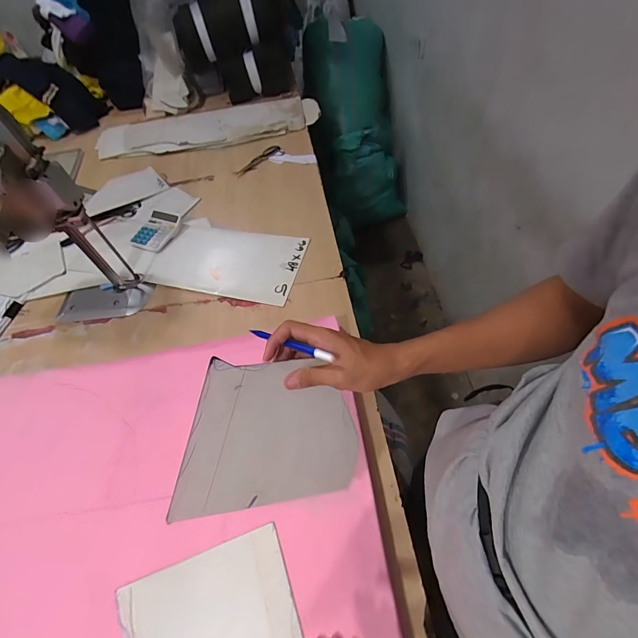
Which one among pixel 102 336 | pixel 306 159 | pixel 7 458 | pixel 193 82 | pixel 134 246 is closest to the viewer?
pixel 7 458

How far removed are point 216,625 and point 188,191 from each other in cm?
118.6

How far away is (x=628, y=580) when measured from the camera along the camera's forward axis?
0.230m

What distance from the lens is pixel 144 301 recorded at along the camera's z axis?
91.9cm

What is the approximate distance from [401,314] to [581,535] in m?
1.558

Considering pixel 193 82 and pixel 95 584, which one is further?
pixel 193 82

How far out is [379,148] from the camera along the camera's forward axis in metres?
1.776

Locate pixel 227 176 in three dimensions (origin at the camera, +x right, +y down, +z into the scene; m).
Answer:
(-0.330, -0.516, 1.254)

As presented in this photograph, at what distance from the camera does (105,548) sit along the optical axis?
1.930 ft

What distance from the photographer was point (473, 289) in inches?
72.54

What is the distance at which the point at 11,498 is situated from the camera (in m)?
0.632

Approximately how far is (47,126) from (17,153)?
1.097 m

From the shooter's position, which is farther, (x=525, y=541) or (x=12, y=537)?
(x=12, y=537)

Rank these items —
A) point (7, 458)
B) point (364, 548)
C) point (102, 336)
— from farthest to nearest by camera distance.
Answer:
1. point (102, 336)
2. point (7, 458)
3. point (364, 548)

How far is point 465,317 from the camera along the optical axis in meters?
1.899

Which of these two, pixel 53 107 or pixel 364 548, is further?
pixel 53 107

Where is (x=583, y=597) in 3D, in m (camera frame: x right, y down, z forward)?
(0.194, 0.204, 0.255)

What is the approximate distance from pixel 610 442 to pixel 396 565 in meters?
0.470

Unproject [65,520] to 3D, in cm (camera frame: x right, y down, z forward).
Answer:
(-44.4, 35.2, 60.8)

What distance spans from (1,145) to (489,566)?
895 mm

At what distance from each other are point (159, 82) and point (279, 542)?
68.47 inches

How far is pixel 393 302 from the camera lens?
178.0cm

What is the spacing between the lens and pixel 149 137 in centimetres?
136.3
